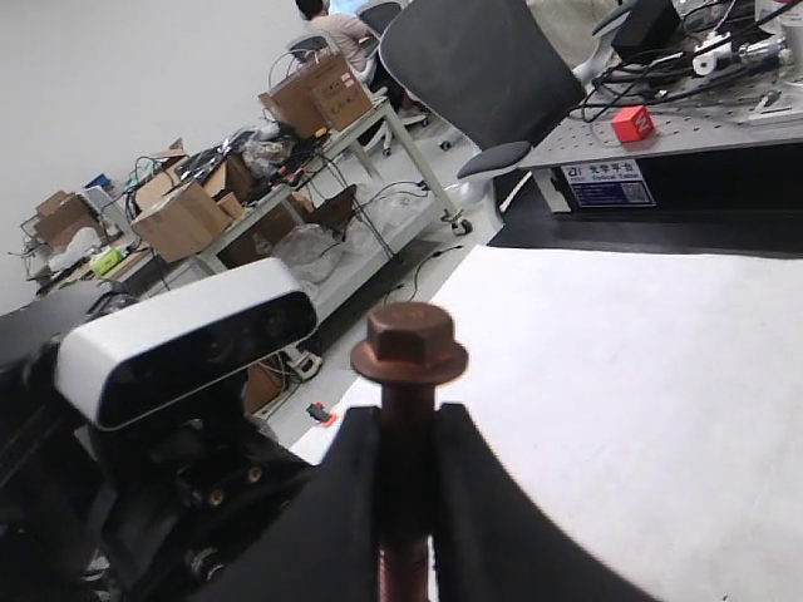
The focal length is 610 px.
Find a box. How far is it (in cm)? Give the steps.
Location: (180, 226)
Endpoints: (161, 201), (203, 247)
Apparent size = sqrt((203 - 161)^2 + (247 - 201)^2) = 62 px
Physical size ≈ 21.0 cm
Depth = focal length * physical size / apparent size = 610 * 21.0 / 62 = 206.6 cm
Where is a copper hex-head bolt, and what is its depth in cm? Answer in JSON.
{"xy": [410, 354], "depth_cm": 9.7}
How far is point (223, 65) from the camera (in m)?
3.690
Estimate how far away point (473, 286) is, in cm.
77.8
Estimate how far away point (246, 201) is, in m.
2.313
